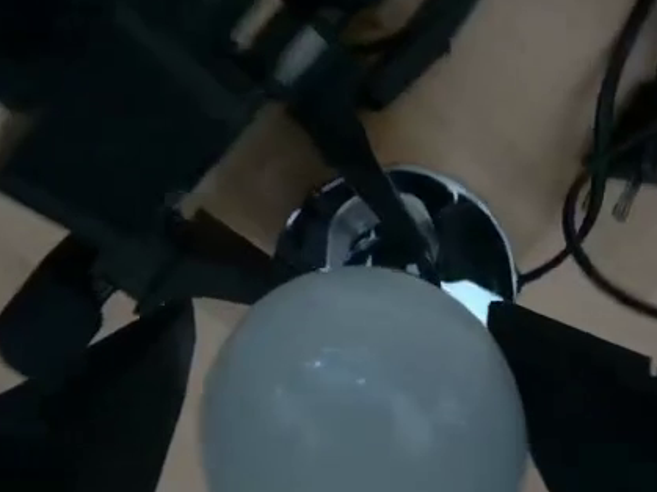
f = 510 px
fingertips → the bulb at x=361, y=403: 28 mm.
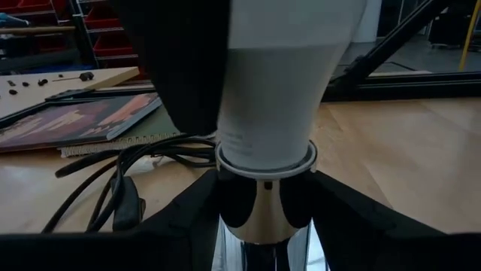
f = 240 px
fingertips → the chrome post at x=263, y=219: 24 mm.
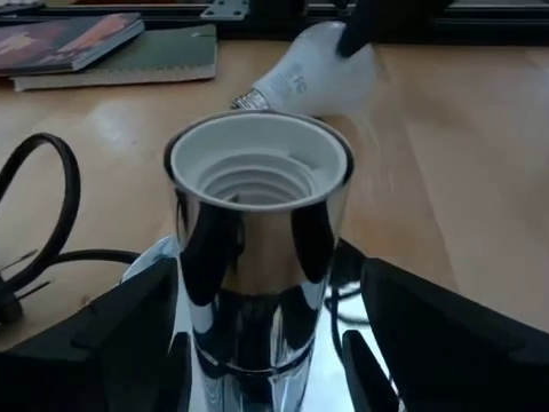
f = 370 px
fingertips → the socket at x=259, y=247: 33 mm.
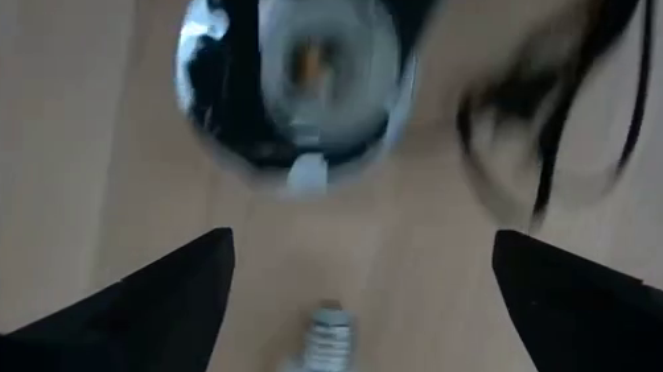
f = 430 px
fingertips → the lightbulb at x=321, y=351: 139 mm.
